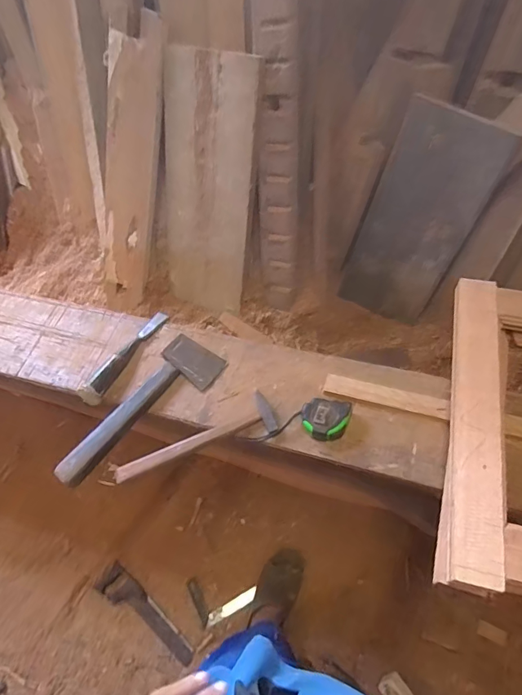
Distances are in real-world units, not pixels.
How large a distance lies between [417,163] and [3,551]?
1.627 m

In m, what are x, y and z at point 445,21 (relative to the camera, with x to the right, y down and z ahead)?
(0.482, -0.853, 1.148)

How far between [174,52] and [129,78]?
140 mm

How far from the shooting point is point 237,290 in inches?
54.27

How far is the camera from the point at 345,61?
4.085 ft

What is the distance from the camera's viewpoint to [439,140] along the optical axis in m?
1.060

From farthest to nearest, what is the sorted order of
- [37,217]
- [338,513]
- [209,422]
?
1. [37,217]
2. [338,513]
3. [209,422]

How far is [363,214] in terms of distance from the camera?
54.95 inches

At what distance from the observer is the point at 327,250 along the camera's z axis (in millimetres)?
1470

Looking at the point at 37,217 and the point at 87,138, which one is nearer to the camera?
the point at 87,138

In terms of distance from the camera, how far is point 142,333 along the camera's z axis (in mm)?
895

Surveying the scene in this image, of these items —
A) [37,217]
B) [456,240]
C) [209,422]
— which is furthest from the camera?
[37,217]

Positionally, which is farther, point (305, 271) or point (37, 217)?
point (37, 217)

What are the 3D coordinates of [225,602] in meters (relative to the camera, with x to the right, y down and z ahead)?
(-0.102, 0.726, 1.248)

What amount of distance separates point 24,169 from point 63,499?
124.6cm

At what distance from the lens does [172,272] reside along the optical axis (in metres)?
1.472

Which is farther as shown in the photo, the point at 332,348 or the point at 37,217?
the point at 37,217

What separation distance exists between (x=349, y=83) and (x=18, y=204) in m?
1.326

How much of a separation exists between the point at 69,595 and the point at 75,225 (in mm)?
1232

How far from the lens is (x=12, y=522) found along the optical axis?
1.385 metres

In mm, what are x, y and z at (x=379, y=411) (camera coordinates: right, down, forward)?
(207, 112, 771)

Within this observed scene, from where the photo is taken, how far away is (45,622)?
123.3 centimetres

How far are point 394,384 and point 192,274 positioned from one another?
844 mm
